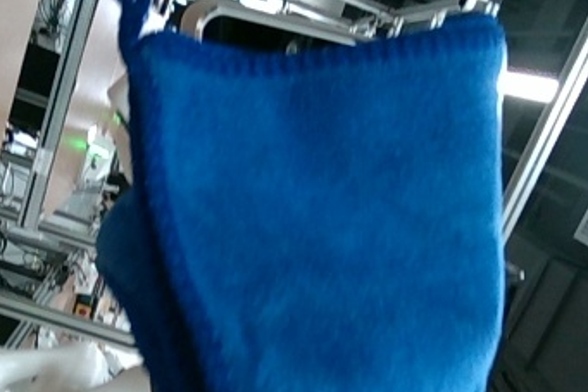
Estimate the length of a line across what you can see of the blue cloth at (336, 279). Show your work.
Actual size: about 9.9 cm
Edge pixels: (126, 310), (500, 256)
Size in the image = sqrt((500 - 126)^2 + (310 - 256)^2) = 378 px
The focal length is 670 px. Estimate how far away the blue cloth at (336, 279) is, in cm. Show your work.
Distance from the camera = focal length * actual size / size in the image = 670 * 9.9 / 378 = 17.5 cm
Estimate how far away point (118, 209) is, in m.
0.156
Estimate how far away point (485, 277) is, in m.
0.177
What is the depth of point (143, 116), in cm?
14.2
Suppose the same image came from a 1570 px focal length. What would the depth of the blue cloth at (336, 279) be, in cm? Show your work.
Distance from the camera = focal length * actual size / size in the image = 1570 * 9.9 / 378 = 41.1 cm
